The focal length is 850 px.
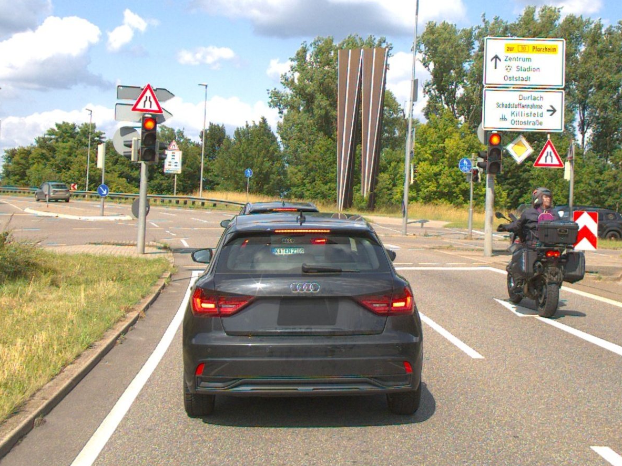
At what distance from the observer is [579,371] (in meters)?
7.85

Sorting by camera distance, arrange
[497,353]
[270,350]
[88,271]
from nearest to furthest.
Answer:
[270,350], [497,353], [88,271]

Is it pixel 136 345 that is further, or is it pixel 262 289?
pixel 136 345

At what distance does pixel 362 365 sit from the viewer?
564 cm

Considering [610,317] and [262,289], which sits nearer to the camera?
[262,289]

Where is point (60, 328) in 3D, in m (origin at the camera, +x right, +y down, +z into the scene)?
(-2.60, 0.94, 8.82)

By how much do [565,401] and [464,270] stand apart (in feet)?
38.9

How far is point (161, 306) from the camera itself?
490 inches

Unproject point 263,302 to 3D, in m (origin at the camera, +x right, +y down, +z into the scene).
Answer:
(-0.33, 0.45, 5.77)

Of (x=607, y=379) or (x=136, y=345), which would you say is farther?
(x=136, y=345)

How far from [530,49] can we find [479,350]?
16455 mm

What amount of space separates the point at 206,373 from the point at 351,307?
3.46 ft

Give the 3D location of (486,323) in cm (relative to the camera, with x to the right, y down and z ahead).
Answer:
(225, 112, 1099)

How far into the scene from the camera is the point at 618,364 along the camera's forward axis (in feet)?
27.1

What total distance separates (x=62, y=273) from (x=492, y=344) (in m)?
8.00

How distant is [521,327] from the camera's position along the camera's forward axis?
10.4 m

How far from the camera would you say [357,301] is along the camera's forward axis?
590cm

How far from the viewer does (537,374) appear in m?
7.70

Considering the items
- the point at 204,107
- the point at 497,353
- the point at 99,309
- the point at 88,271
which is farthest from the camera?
the point at 204,107

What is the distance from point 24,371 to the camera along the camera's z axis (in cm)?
680

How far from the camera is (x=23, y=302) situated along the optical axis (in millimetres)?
10576

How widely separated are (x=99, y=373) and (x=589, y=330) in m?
5.91

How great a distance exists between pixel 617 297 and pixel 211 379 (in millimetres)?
10131
